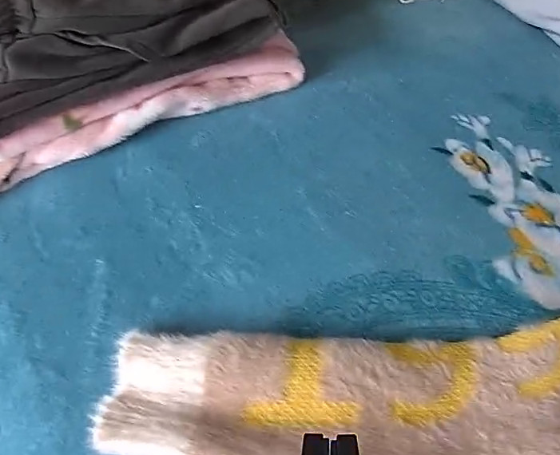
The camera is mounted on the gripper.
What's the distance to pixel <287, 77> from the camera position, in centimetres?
39.3
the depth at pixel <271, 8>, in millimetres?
334
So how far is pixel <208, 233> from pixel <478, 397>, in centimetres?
18.8
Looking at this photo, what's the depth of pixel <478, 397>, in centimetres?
22.7
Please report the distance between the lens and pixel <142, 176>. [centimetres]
33.8
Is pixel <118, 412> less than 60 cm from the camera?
Yep
